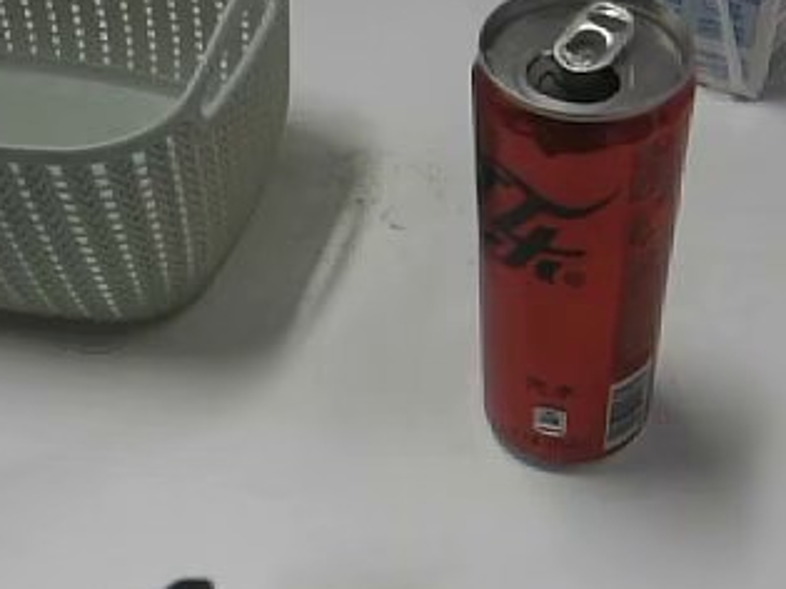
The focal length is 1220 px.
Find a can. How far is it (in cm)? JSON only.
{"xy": [585, 63], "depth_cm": 29.1}
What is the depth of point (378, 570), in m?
0.370
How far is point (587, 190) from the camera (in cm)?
29.5
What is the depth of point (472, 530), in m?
0.378
